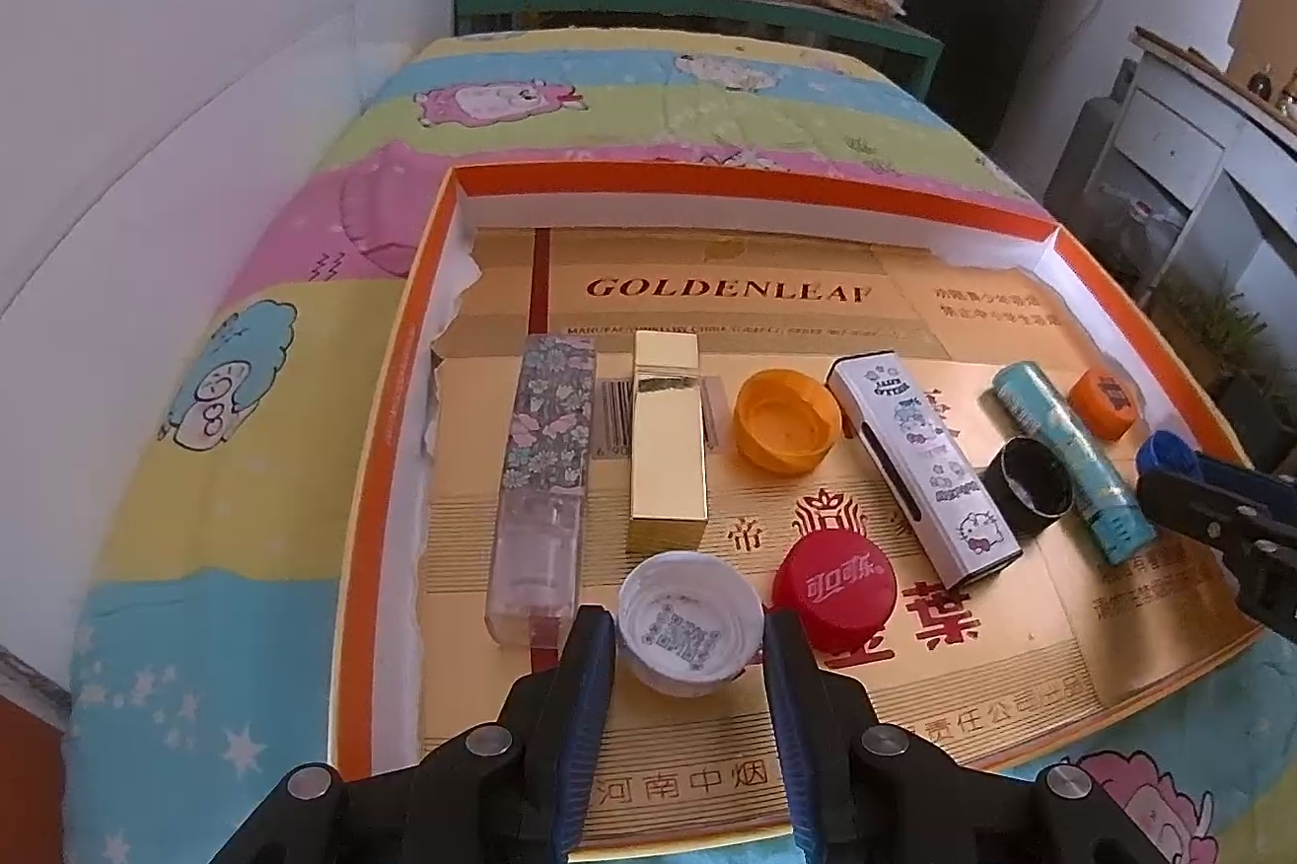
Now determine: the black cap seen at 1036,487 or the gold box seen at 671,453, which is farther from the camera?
the black cap
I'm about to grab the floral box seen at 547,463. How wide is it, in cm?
1.9 cm
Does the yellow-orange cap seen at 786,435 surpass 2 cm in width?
yes
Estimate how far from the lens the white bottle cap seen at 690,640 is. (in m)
0.125 m
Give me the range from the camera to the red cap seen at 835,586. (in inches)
5.4 in
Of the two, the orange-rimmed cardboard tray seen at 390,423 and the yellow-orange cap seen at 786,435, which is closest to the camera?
the orange-rimmed cardboard tray
